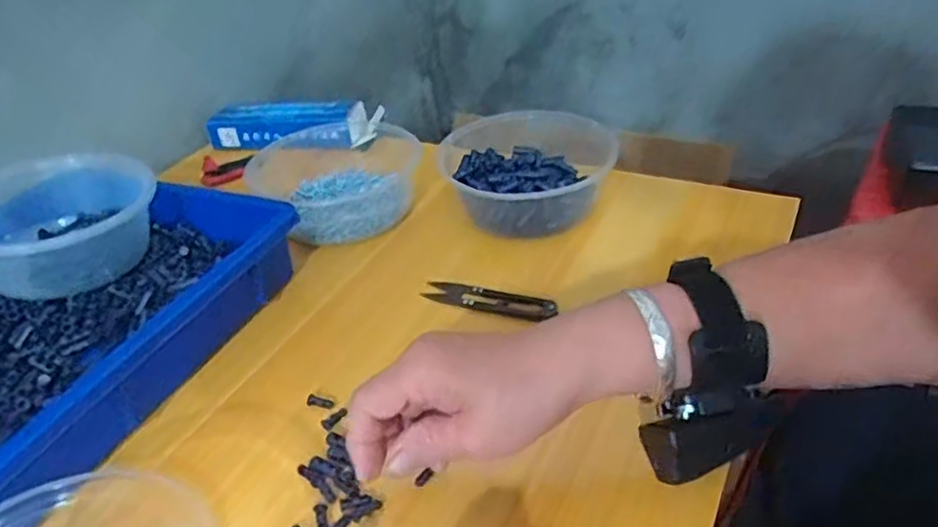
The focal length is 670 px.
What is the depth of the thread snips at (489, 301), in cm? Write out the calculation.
Endpoints: (426, 290), (558, 314)
Physical size ~ 9.5 cm
Size in pixels = sqrt((558 - 426)**2 + (314 - 290)**2) = 134 px
Depth = focal length * physical size / size in pixels = 670 * 9.5 / 134 = 47.5 cm
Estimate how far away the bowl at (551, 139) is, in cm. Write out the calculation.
Endpoints: (439, 161), (617, 161)
Physical size ~ 14.6 cm
Size in pixels = 617 - 439 = 178 px
Depth = focal length * physical size / size in pixels = 670 * 14.6 / 178 = 55.0 cm
